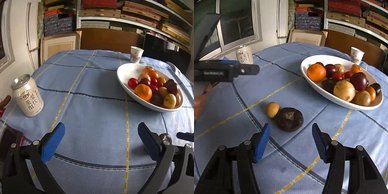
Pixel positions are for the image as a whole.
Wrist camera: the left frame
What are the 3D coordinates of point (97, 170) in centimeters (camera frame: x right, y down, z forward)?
(-0.1, 12.2, 11.7)

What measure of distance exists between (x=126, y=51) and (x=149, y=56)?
32.6 cm

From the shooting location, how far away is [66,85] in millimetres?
273

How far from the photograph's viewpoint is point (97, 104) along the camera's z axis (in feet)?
0.737

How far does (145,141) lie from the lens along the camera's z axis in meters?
0.081

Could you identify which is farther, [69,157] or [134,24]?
[134,24]

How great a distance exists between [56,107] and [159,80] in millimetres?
335

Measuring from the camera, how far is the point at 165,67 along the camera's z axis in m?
0.479

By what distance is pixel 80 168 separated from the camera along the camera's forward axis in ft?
0.386

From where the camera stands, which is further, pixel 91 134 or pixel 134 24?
pixel 134 24

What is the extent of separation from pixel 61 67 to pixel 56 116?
0.251 meters

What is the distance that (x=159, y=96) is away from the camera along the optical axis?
0.211 meters

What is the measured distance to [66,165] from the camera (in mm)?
119

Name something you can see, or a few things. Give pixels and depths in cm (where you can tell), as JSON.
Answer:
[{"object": "dark phone", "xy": [8, 146]}, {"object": "paper cup", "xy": [136, 54], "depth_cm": 40.6}, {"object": "white oval bowl", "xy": [121, 74]}, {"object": "white drink can", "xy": [27, 95], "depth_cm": 14.9}]

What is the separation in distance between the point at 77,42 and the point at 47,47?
48.0cm

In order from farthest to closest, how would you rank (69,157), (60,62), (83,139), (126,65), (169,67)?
1. (169,67)
2. (60,62)
3. (126,65)
4. (83,139)
5. (69,157)

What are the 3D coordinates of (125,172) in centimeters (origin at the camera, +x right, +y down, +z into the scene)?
(4.7, 13.0, 11.1)

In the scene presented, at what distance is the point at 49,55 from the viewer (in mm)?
1140
